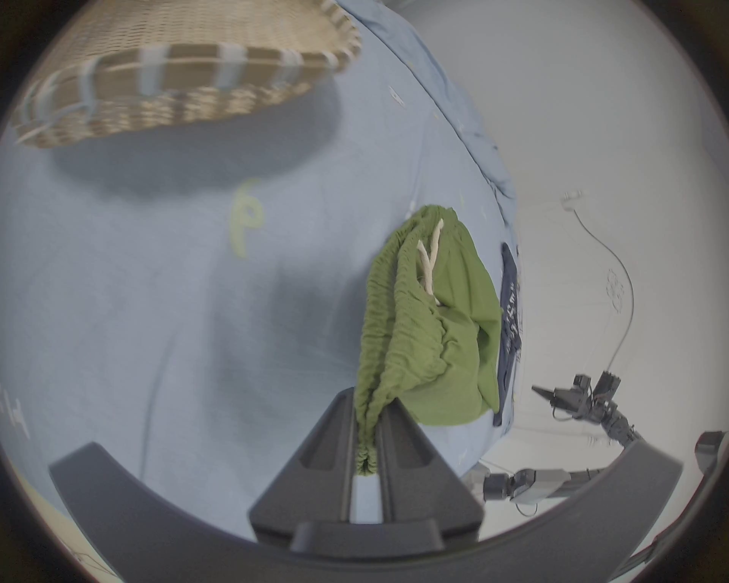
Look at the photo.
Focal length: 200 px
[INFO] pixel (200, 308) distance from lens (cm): 8.5
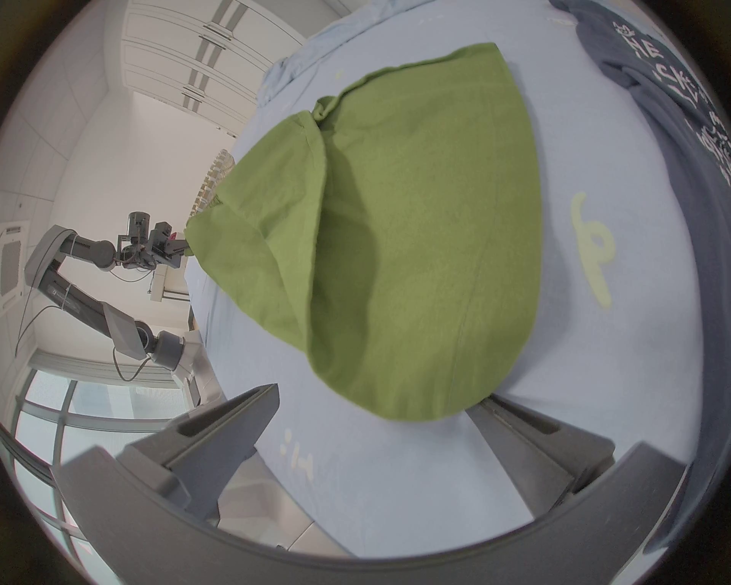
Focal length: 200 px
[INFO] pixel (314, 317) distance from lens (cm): 10.8
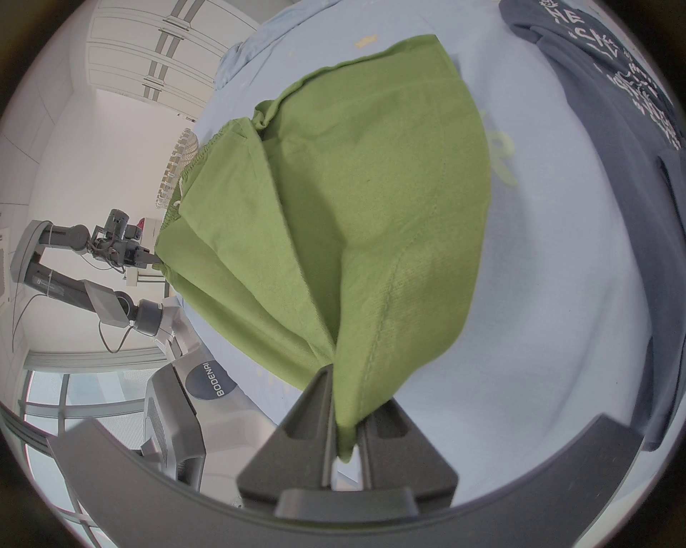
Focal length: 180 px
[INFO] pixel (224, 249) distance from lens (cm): 15.6
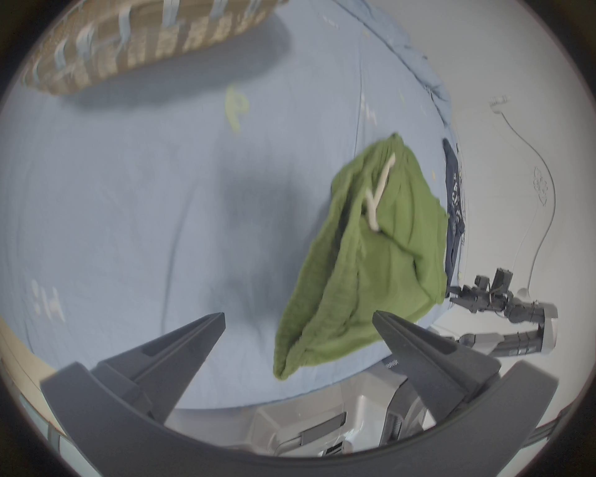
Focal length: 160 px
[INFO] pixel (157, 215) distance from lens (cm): 8.5
